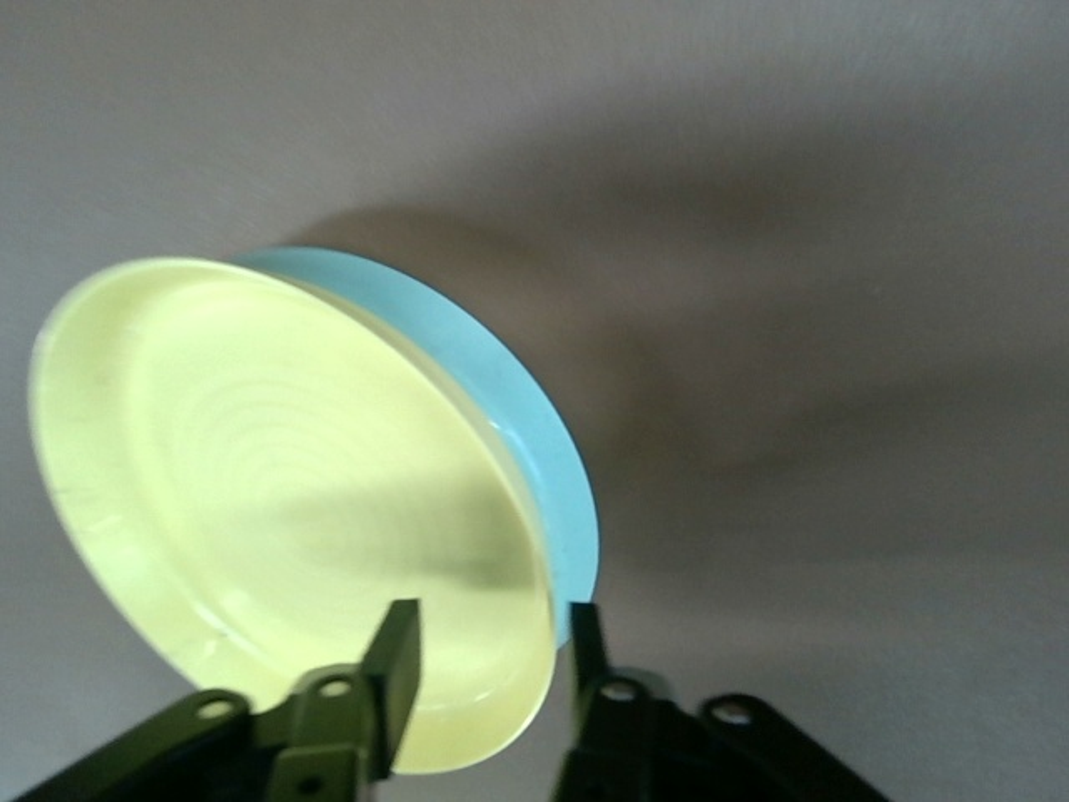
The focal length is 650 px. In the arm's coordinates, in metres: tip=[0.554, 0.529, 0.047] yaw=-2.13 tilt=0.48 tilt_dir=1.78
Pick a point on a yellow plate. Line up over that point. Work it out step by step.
Yellow plate: pixel (264, 468)
Where the gripper would land: (525, 585)
Gap right in the picture: about -0.086 m
Gap up in the picture: about 0.022 m
Picture right, in the arm's axes = (cos(yaw), sin(yaw)) = (cos(-2.13), sin(-2.13)) = (-0.531, -0.848)
Picture up, in the arm's axes = (-sin(yaw), cos(yaw)) = (0.848, -0.531)
Move = gap right * picture right + gap up * picture up = -0.086 * (-0.531, -0.848) + 0.022 * (0.848, -0.531) = (0.064, 0.061) m
Target = tip + move = (0.554, 0.529) + (0.064, 0.061) = (0.618, 0.590) m
Length of the move = sqrt(0.064^2 + 0.061^2) = 0.088 m
Lined up already (within 0.02 m)? 0.088 >= 0.02, so no
